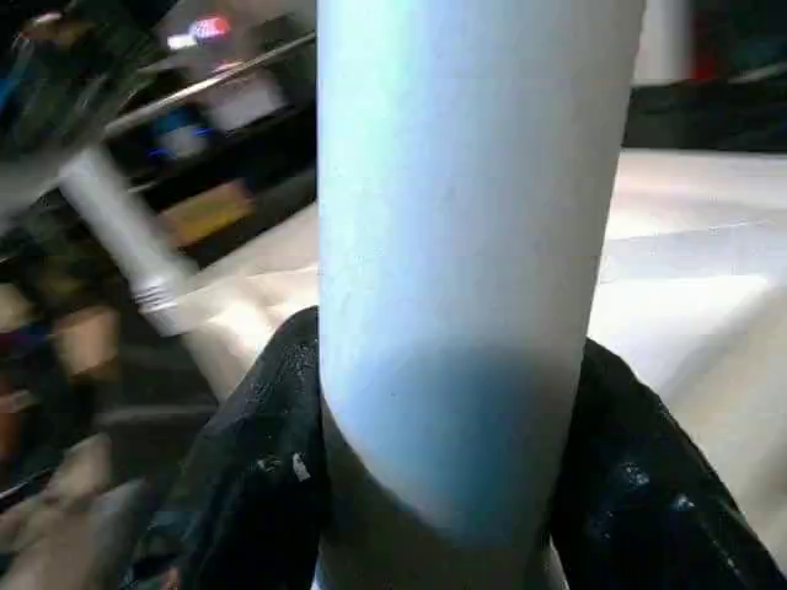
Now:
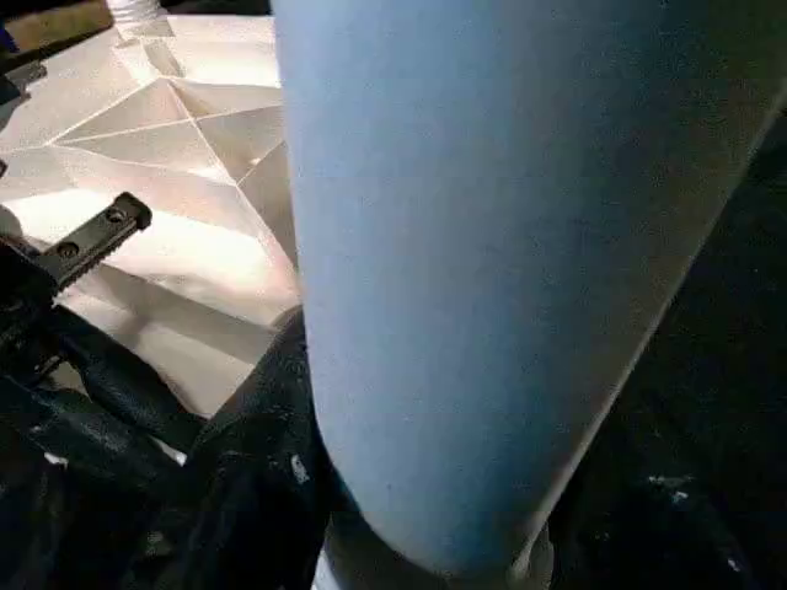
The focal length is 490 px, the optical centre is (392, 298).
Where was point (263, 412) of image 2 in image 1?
on the gripper
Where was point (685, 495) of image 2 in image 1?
on the gripper
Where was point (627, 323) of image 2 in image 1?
on the gripper
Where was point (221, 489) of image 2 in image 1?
on the gripper
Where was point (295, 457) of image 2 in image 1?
on the gripper
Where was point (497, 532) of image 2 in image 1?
on the gripper
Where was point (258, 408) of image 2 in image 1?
on the gripper
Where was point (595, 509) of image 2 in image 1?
on the gripper
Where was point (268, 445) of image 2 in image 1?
on the gripper
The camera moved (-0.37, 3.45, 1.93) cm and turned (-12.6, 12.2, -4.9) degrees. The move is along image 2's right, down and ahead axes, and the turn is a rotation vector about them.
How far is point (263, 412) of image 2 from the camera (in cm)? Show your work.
Same point in image 1: it moves with the camera, so can't triangulate
Depth by eye ~ 7.1 cm
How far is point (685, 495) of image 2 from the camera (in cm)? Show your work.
Same point in image 1: it moves with the camera, so can't triangulate
Depth by eye ~ 6.0 cm
